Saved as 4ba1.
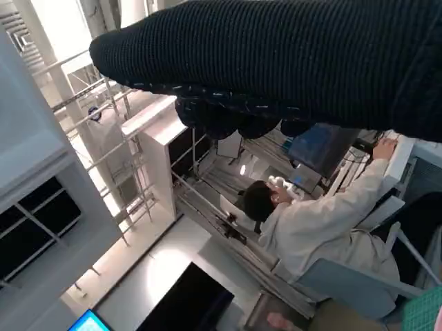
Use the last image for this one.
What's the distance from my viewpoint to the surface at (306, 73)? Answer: about 62mm
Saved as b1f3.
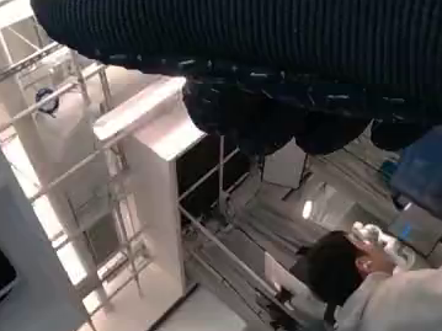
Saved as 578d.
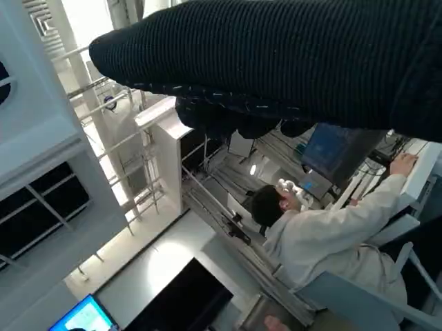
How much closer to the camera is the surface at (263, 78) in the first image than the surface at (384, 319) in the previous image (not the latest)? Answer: 1017mm
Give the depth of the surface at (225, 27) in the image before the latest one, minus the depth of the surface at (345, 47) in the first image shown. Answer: 22mm
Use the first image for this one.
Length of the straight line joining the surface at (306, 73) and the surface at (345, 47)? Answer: about 9mm
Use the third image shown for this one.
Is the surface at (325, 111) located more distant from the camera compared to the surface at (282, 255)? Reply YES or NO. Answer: NO
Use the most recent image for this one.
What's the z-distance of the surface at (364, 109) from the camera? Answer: about 58mm
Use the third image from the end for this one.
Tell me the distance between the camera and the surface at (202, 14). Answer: about 69mm
